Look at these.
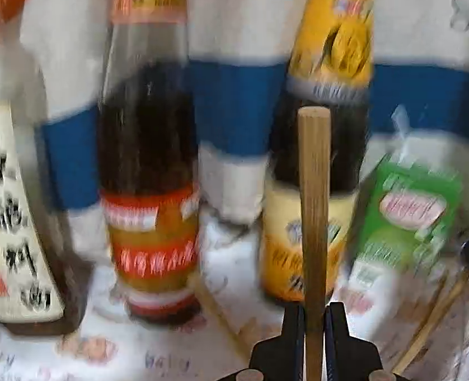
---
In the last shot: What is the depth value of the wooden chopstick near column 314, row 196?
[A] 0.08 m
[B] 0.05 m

[A]

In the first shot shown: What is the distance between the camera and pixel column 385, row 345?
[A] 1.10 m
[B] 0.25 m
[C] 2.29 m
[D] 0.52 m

[B]

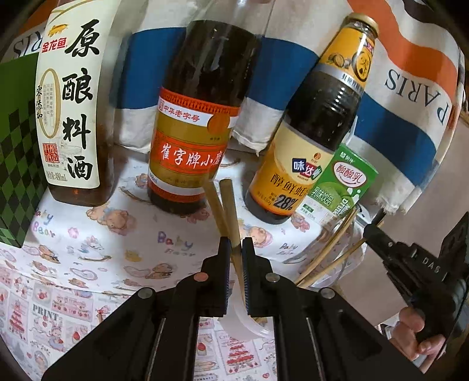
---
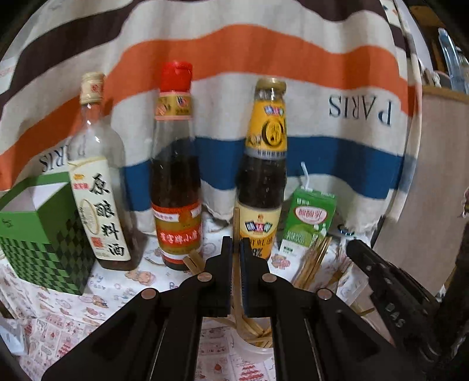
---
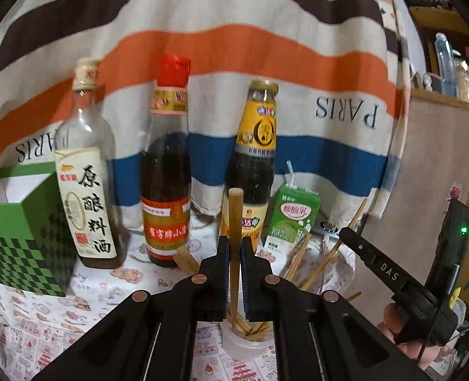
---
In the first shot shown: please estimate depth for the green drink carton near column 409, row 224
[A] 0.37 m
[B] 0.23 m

[B]

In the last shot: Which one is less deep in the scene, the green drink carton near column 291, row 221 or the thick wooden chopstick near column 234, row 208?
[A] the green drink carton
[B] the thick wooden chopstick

[B]

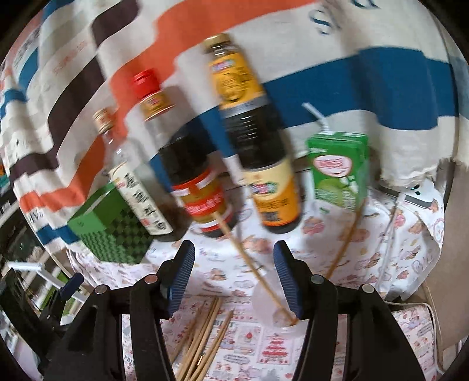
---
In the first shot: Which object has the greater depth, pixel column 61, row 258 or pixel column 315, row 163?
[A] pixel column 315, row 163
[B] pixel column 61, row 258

[B]

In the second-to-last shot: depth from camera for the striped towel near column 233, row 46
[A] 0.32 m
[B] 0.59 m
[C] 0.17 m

[C]

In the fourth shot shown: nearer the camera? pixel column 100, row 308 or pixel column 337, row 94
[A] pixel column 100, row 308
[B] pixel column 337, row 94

[A]

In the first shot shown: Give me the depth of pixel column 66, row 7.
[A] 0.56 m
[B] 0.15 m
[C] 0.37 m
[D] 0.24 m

[B]

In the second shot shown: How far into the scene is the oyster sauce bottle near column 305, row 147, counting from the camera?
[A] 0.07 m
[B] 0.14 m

[B]

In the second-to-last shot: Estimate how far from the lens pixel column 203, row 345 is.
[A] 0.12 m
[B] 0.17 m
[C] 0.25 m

[C]

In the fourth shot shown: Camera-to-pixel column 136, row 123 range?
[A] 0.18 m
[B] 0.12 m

[A]

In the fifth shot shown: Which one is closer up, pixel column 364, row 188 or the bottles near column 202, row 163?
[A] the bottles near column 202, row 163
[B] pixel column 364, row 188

[B]

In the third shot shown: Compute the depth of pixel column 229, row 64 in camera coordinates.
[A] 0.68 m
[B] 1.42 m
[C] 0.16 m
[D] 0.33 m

[C]

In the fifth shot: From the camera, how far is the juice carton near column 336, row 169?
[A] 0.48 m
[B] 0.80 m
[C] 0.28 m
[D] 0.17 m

[D]

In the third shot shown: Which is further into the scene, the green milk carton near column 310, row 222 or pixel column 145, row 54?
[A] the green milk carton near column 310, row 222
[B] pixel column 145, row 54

[A]

